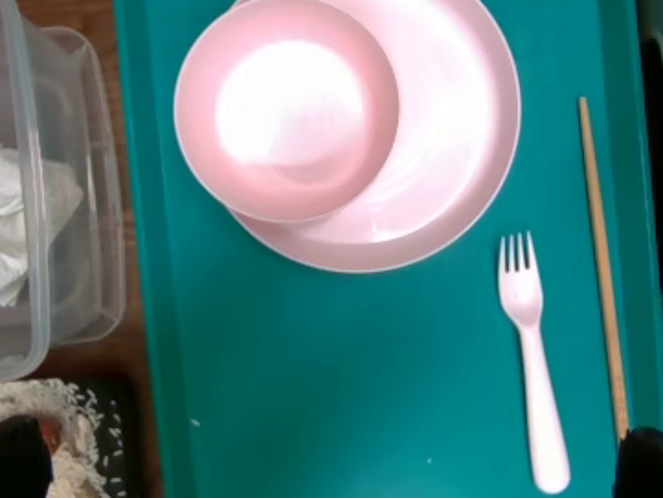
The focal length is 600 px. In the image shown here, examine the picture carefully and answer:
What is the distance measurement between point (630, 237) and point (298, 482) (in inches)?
9.85

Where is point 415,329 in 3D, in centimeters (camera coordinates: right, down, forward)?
(5.1, 4.9, 36.5)

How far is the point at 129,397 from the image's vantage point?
0.37 m

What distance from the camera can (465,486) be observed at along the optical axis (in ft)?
1.20

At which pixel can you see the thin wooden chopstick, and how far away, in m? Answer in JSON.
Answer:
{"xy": [603, 256], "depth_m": 0.355}

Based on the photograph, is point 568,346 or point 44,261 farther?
point 568,346

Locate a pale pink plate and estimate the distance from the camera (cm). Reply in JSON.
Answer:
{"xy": [452, 109], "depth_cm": 35.4}

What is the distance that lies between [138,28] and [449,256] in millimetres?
233

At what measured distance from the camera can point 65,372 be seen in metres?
0.37

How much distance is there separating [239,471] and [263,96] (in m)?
0.23

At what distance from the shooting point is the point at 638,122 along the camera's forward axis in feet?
1.13

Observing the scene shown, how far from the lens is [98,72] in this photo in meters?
0.36

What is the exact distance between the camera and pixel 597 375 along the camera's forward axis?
362mm

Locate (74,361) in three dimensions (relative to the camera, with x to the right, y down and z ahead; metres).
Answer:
(-0.159, 0.069, 0.370)

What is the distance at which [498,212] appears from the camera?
36.1cm

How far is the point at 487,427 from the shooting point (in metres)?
0.36

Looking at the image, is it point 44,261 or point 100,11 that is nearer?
point 44,261

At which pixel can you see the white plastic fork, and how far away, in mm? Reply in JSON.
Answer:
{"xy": [535, 364], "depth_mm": 353}

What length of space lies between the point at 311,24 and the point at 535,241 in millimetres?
186

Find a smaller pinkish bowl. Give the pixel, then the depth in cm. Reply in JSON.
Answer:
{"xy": [287, 105], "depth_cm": 35.7}

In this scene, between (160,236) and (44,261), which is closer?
(44,261)
